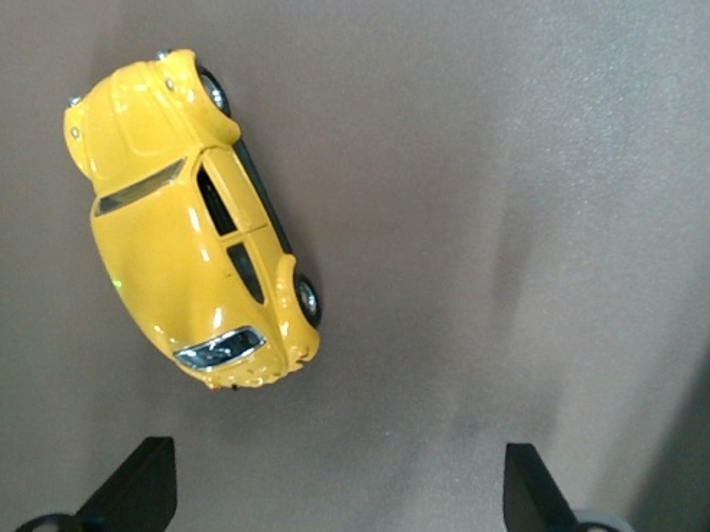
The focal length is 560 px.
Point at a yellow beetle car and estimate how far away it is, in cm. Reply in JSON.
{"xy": [199, 260], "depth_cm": 14.8}
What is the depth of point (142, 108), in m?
0.156
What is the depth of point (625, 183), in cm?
16.1
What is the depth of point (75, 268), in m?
0.195
